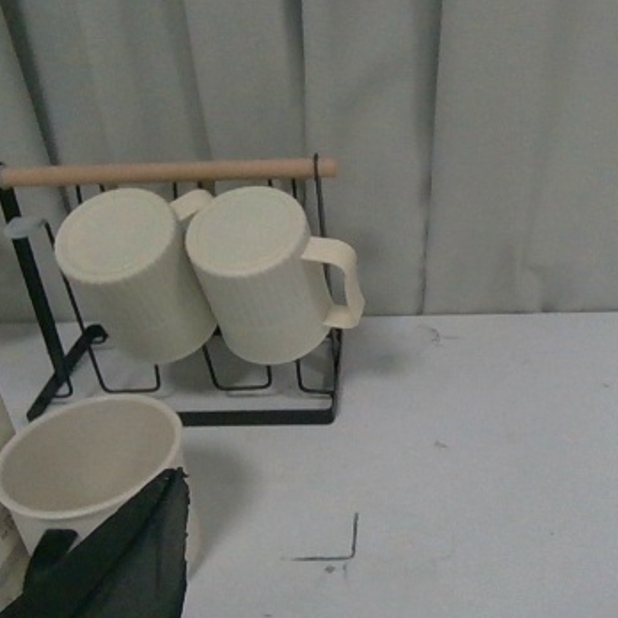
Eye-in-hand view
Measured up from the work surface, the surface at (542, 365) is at 0cm.
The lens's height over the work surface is 33cm.
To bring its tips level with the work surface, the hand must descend 26cm.
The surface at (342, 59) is 23cm above the work surface.
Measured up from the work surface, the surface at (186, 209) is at 16cm.
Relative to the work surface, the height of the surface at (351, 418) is 0cm.
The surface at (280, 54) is 24cm above the work surface.
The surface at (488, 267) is 5cm above the work surface.
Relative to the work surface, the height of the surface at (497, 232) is 9cm.
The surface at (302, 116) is 19cm above the work surface.
